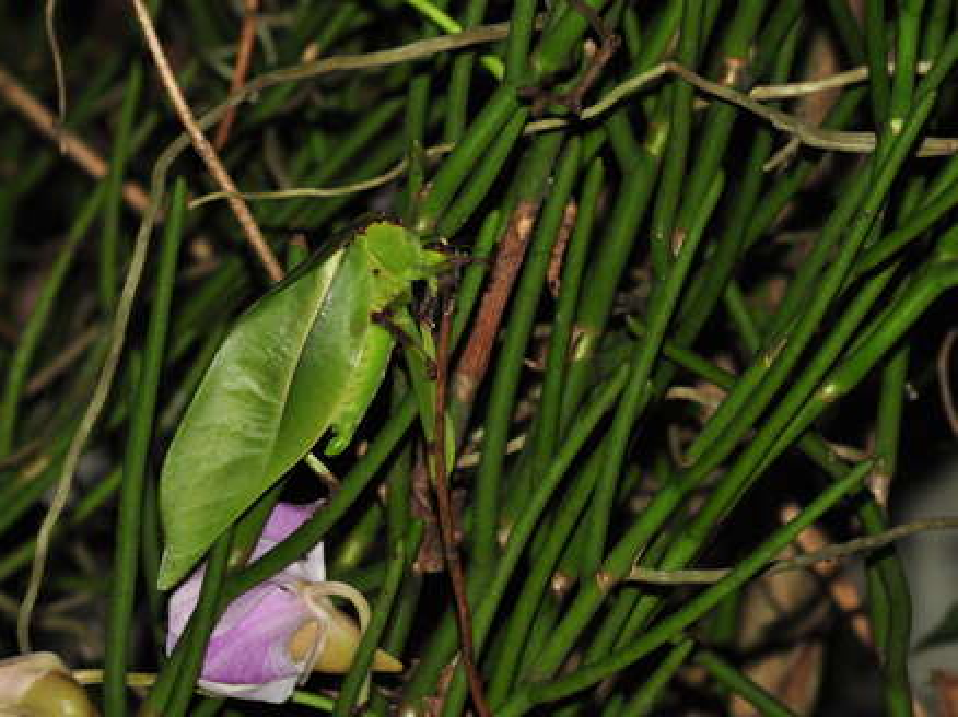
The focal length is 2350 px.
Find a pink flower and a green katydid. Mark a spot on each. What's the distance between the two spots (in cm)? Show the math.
Pink flower: pixel (276, 624), depth ≈ 33.7 cm
Green katydid: pixel (289, 383), depth ≈ 32.0 cm
Gap across the image ≈ 3.5 cm
Depth gap = 33.7 - 32.0 = 1.7 cm
Straight-line distance = √(gap across the image² + depth gap²) = √(3.5² + 1.7²) = 3.9 cm
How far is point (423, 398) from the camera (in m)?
0.327
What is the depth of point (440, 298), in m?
0.331
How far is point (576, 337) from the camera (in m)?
0.356
